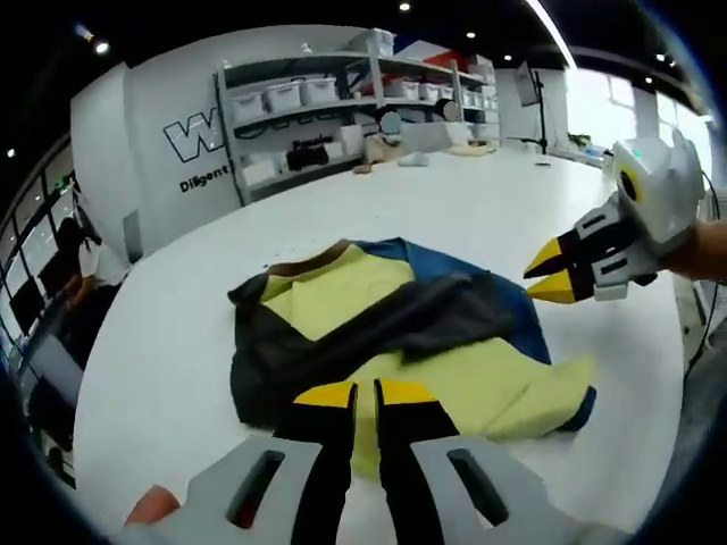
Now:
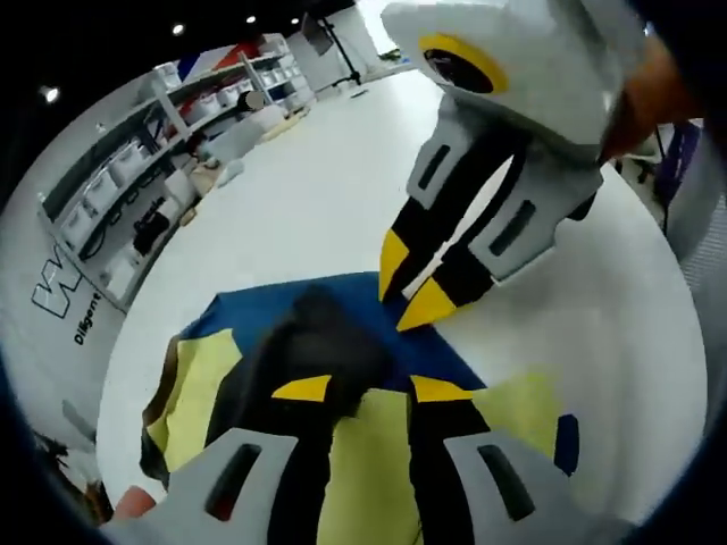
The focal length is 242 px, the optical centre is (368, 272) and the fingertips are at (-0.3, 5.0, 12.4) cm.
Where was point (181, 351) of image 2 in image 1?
[348, 251]
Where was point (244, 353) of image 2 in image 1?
[419, 282]
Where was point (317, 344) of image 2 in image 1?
[477, 301]
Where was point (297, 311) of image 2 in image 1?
[471, 279]
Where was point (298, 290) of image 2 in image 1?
[470, 267]
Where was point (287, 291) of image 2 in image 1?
[461, 264]
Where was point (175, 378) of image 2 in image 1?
[329, 262]
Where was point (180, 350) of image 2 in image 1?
[348, 250]
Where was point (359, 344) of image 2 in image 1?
[501, 312]
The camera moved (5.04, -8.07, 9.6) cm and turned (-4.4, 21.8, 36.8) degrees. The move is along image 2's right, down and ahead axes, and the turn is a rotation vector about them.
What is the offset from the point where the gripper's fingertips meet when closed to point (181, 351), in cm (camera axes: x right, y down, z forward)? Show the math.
In image 1: (348, 251)
Lens distortion: too large to triangulate
Depth ≈ 19.9 cm
Right of the camera ≈ -21.0 cm
Down from the camera ≈ 8.8 cm
Offset = (right, down, depth) - fingertips = (-21.0, 8.8, 19.9) - (-0.3, 5.0, 12.4) = (-20.7, 3.8, 7.5) cm
Would closing now pinch that exact spot? no
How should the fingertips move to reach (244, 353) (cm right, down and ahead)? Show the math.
In image 1: (419, 282)
Lens distortion: too large to triangulate
Depth ≈ 17.2 cm
Right of the camera ≈ -10.2 cm
Down from the camera ≈ 6.6 cm
Offset = (right, down, depth) - fingertips = (-10.2, 6.6, 17.2) - (-0.3, 5.0, 12.4) = (-9.9, 1.6, 4.8) cm
Would closing now pinch that exact spot? no
